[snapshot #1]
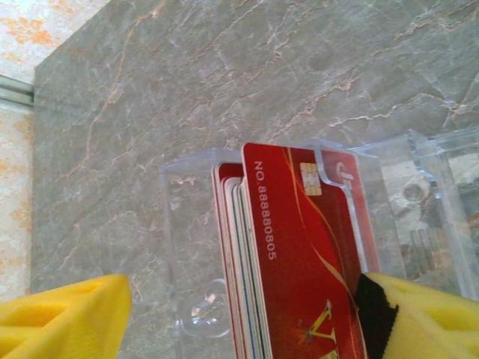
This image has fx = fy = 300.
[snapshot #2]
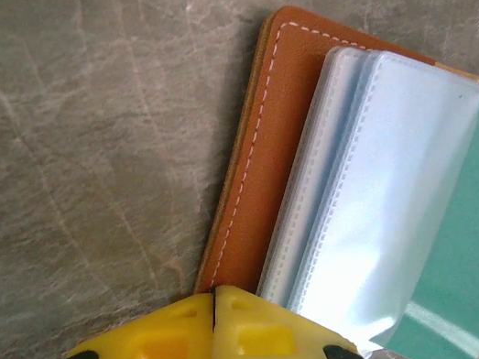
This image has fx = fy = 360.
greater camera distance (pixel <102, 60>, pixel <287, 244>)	pixel <287, 244>
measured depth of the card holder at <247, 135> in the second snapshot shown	8 centimetres
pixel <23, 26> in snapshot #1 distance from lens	35 centimetres
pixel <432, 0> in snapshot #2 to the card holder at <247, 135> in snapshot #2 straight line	7 centimetres
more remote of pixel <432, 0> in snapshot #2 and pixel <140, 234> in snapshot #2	pixel <432, 0> in snapshot #2
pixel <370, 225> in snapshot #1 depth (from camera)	15 centimetres
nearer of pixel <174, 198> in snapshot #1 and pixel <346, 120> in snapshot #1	pixel <346, 120> in snapshot #1
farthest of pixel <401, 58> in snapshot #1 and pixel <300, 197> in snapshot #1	pixel <401, 58> in snapshot #1
